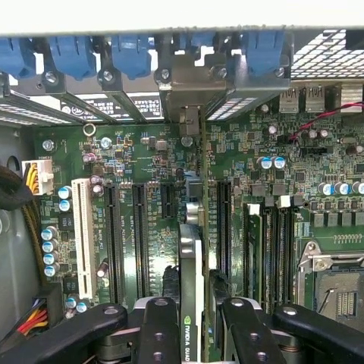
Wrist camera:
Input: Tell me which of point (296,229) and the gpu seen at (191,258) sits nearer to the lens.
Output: gpu seen at (191,258)
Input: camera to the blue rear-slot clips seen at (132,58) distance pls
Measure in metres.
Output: 0.094
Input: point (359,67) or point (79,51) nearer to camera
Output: point (79,51)
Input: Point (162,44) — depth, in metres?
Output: 0.102
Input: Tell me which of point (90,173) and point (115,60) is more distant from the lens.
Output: point (90,173)
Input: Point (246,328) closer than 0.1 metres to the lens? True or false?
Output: true
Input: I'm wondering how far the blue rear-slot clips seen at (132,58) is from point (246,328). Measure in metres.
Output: 0.089
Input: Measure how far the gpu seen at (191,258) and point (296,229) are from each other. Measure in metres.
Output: 0.111
